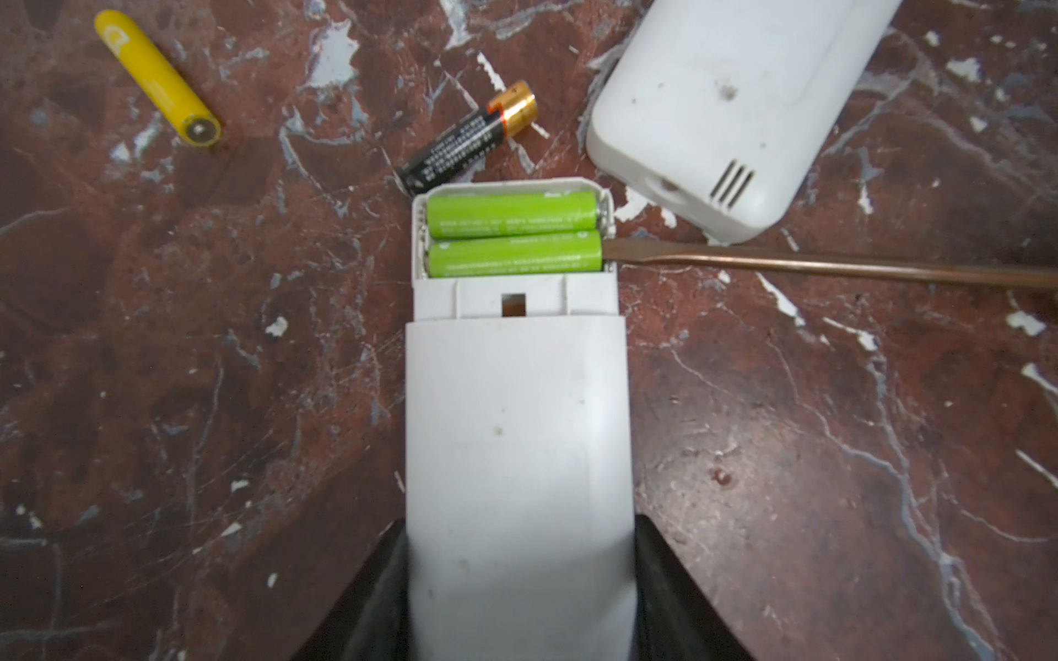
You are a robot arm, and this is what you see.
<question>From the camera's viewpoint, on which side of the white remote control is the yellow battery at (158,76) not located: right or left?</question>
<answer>right</answer>
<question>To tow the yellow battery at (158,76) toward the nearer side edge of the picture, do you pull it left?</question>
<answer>yes</answer>
